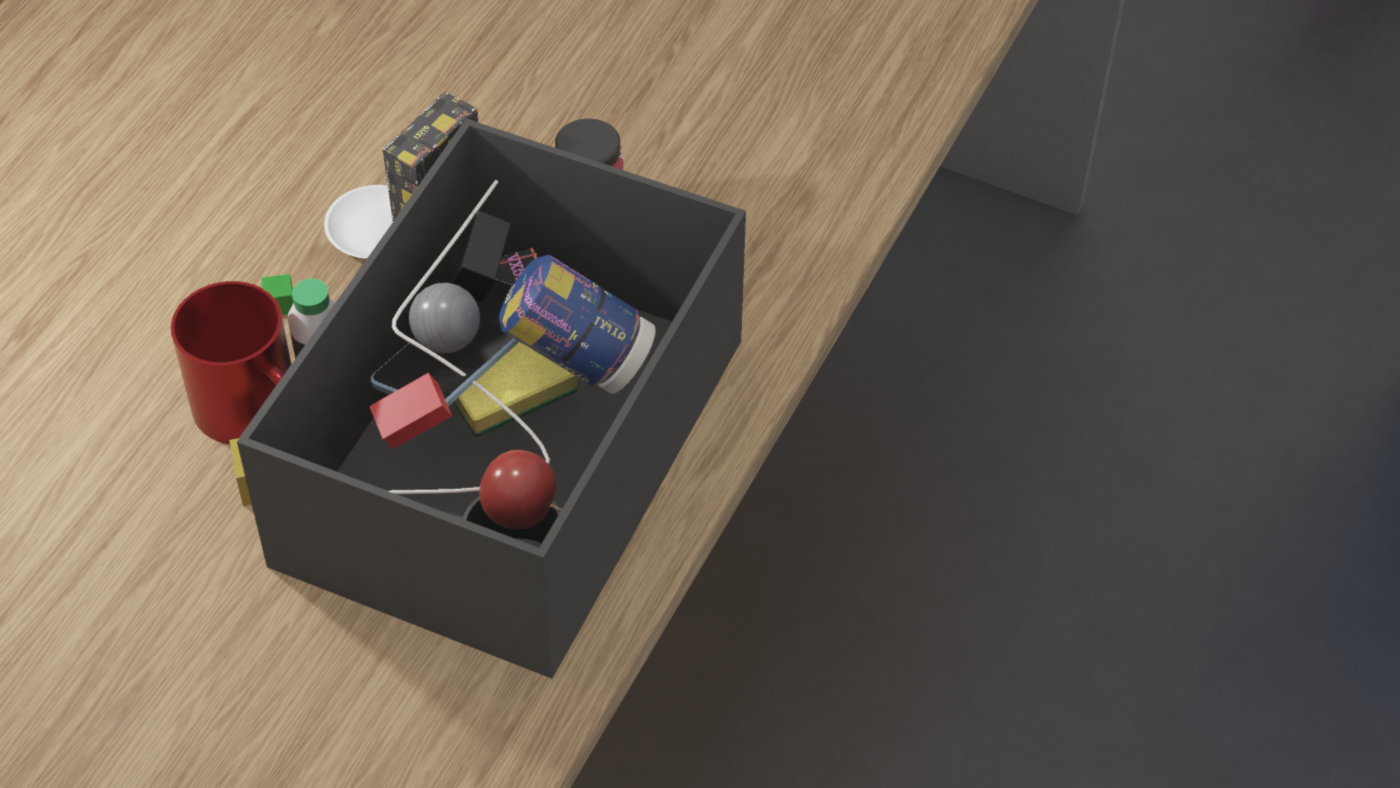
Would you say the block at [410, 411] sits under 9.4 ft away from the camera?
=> yes
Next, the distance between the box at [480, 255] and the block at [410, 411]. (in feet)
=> ~0.5 ft
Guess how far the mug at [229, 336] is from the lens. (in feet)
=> ~6.6 ft
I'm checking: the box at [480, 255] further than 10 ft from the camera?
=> no
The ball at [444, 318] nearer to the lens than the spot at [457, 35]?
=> yes
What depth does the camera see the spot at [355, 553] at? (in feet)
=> ~6.0 ft
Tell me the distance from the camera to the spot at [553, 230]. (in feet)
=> ~6.8 ft
